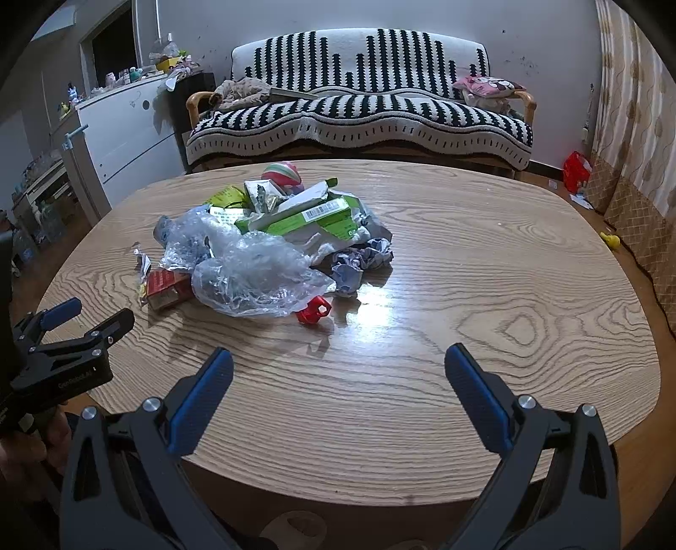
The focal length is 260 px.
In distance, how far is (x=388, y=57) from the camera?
1.045 meters

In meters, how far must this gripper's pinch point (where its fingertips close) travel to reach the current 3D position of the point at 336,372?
0.076

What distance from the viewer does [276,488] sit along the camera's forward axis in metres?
0.128

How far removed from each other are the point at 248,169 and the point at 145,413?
53.5cm

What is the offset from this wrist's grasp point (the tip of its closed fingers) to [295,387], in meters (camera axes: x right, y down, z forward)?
(-0.036, 0.050, 0.057)

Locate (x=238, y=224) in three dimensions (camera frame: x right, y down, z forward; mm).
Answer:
(-101, -53, 238)

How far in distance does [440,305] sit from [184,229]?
25.1 centimetres

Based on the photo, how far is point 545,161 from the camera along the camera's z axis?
1455 millimetres

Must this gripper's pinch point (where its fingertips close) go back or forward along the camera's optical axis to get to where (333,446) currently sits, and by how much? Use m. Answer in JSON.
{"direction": "forward", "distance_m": 0.024}

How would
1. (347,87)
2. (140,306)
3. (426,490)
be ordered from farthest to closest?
(347,87) > (140,306) > (426,490)

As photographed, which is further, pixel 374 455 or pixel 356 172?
pixel 356 172

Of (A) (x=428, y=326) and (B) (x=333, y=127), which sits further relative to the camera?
(B) (x=333, y=127)

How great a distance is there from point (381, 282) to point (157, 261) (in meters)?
0.308

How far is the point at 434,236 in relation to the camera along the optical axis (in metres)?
0.307

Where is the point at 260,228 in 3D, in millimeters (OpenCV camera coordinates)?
(-79, -48, 244)

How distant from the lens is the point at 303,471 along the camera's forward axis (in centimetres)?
13.9

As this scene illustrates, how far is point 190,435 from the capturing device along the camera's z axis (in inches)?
2.40

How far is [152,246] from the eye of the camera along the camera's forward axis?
33.3 centimetres

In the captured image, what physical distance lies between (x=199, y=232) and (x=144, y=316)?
0.140 meters

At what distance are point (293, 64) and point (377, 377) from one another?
63.92 inches

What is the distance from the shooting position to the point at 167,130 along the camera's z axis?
119.6 cm

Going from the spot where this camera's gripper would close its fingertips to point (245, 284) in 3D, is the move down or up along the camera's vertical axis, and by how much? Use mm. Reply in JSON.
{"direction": "up", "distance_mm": 30}

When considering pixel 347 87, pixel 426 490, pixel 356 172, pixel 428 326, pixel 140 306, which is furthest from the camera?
pixel 347 87

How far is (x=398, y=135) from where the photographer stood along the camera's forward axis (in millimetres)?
892

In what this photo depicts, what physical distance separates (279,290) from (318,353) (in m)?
0.061

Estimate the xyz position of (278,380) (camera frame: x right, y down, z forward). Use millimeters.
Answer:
(-49, 83, 190)

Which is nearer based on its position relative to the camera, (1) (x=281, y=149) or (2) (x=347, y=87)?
(1) (x=281, y=149)
